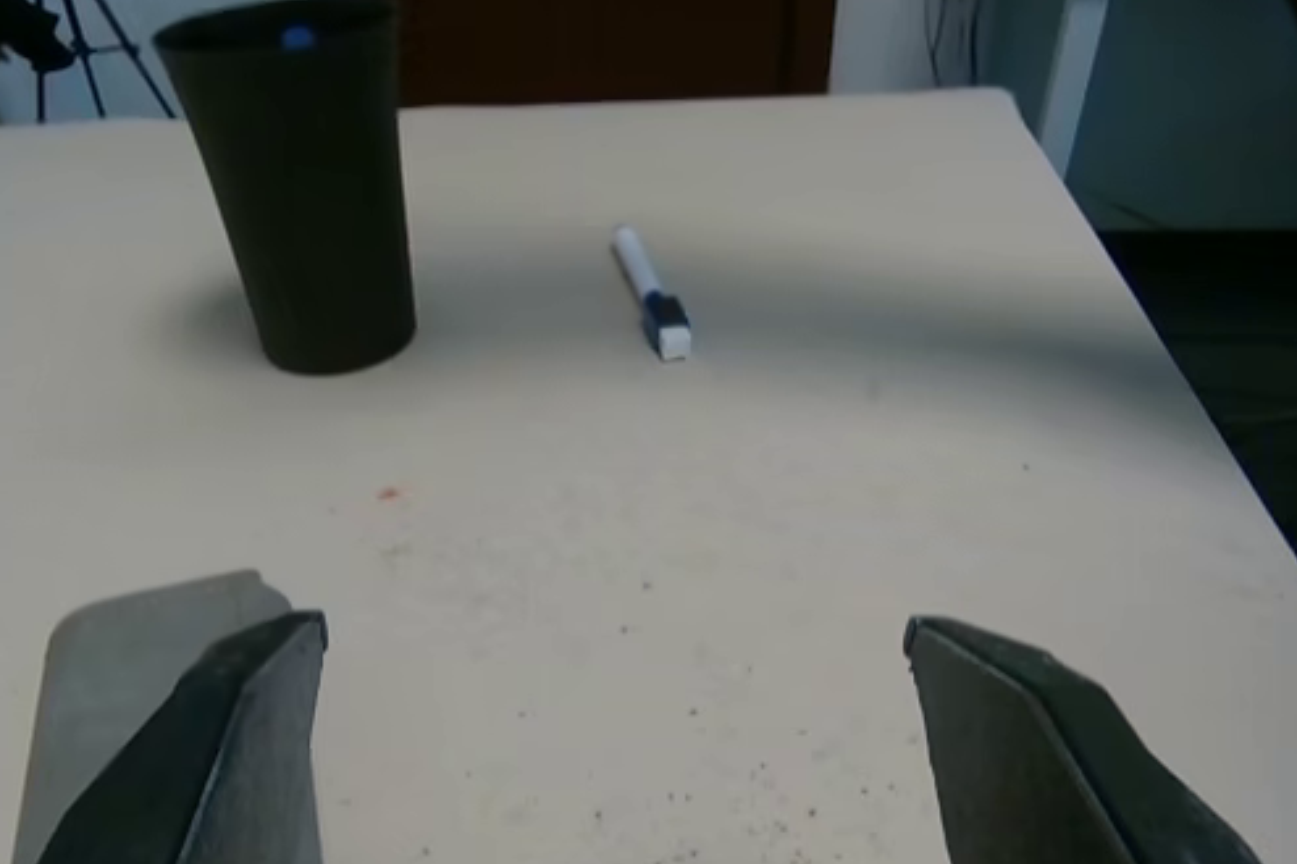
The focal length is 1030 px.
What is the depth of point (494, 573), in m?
0.28
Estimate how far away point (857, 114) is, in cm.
56.3
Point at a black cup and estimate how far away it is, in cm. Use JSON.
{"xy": [287, 85], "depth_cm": 30.9}
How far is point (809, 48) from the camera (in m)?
1.70
